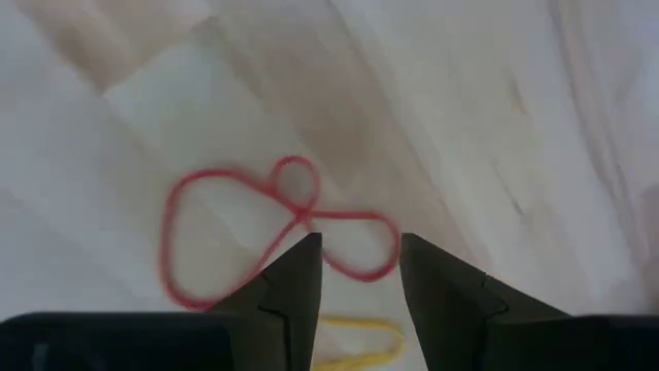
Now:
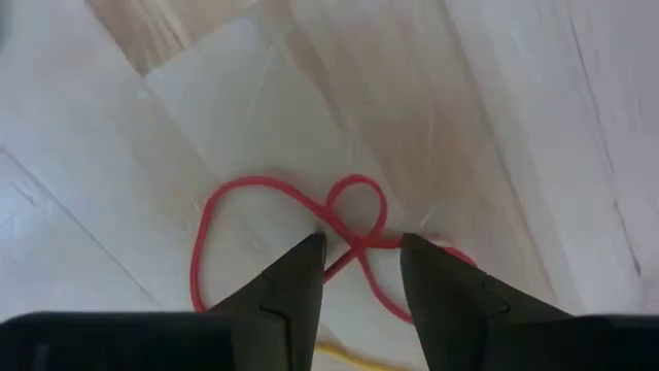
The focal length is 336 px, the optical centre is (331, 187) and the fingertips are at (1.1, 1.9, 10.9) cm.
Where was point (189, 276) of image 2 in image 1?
[159, 264]
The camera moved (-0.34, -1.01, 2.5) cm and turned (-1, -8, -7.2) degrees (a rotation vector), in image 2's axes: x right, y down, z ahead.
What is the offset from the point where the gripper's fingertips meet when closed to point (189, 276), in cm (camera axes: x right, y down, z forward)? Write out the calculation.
In image 1: (159, 264)
Lens distortion: small
Corrected for the turn = (159, 264) rotated by (1, 8, 7.2) degrees = (208, 236)
Parallax in y = 236 - 276 = -40 px
Pixels from centre = 236 - 187 = 49 px
Depth = (focal length · move down - pixels from centre · move ahead) / parallax = (336 · (-1.01) - 49 · 2.5) / (-40) = (-339.36 - 122.5) / (-40) = -461.86 / (-40) = 11.5 cm
Right of the camera = (x - centre x) · depth / focal length = (189 - 331) · 11.5 / 336 = -4.9 cm
Down from the camera = (y - centre y) · depth / focal length = (276 - 187) · 11.5 / 336 = 3.0 cm
Offset = (right, down, depth) - fingertips = (-4.9, 3.0, 11.5) - (1.1, 1.9, 10.9) = (-6.0, 1.1, 0.6) cm
Is that point where the fingertips would close? no
